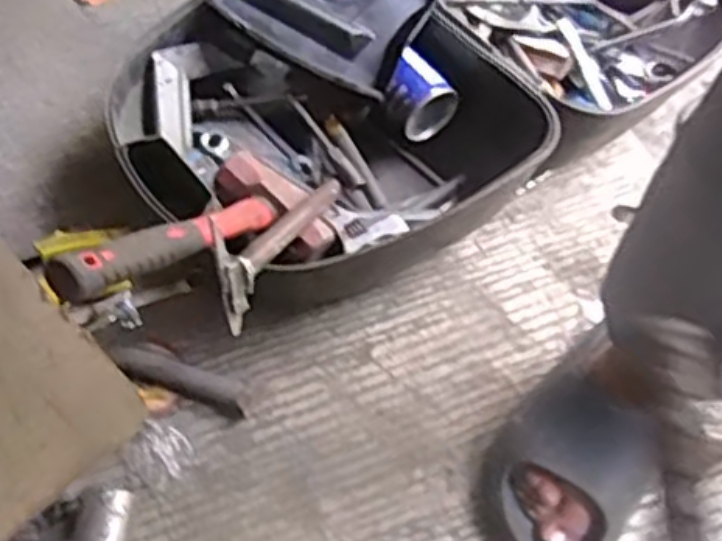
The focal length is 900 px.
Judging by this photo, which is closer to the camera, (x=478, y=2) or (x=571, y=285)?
(x=571, y=285)

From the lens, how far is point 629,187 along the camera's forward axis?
3.566 ft

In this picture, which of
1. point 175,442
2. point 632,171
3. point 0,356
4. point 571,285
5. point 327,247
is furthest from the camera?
point 632,171

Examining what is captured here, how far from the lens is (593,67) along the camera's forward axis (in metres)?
1.10

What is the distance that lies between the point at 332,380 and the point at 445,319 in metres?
0.14

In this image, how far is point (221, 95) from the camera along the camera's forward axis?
99.3 centimetres

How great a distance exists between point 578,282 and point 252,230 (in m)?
0.37

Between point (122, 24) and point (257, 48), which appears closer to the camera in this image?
point (257, 48)

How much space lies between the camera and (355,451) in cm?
84.6

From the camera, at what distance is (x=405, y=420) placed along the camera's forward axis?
2.868 feet

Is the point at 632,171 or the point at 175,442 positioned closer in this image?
the point at 175,442

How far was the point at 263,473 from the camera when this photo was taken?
81.3cm

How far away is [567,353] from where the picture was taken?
0.95 m

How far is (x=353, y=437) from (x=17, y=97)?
1.750 ft

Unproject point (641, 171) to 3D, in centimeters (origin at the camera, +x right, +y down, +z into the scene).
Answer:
(30.9, -11.3, 110.5)

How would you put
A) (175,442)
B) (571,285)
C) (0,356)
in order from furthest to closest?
(571,285), (175,442), (0,356)

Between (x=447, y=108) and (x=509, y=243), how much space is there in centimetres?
16.6

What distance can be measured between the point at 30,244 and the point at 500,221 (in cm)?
50.9

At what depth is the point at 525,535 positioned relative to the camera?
82.0 cm

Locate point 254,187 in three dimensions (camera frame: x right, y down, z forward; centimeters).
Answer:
(-10.3, -8.0, 85.8)

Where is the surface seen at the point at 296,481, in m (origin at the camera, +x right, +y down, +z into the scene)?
(-0.060, 0.190, 0.818)

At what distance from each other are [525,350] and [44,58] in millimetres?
635

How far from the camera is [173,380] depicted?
827mm
